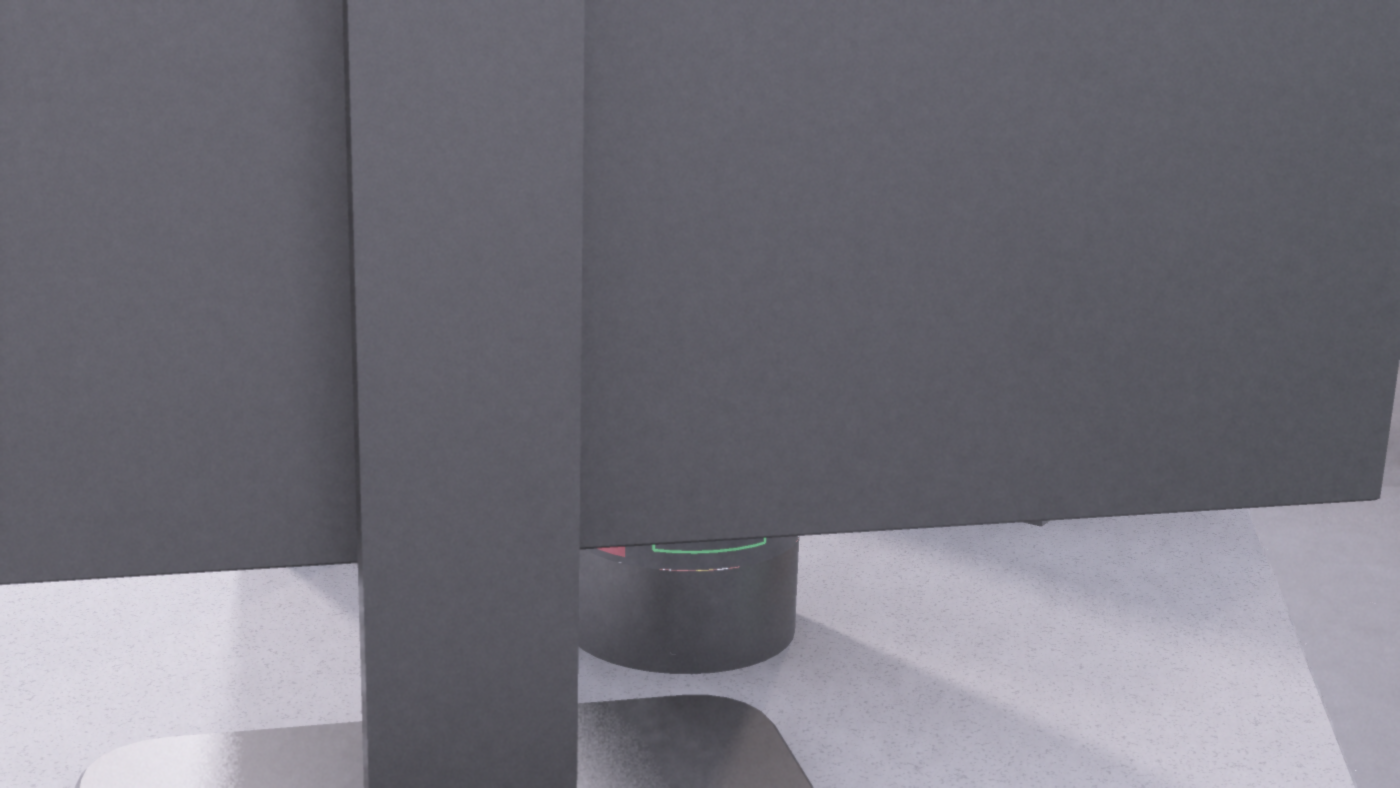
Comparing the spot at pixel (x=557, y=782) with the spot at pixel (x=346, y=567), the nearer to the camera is the spot at pixel (x=557, y=782).
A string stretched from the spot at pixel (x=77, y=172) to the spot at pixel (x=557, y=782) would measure 20 cm.
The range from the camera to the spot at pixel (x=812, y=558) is 76 cm.
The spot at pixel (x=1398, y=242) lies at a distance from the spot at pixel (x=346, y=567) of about 43 cm.
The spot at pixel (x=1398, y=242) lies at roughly 52 cm from the camera.
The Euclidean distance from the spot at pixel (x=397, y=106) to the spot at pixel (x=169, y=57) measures 6 cm.
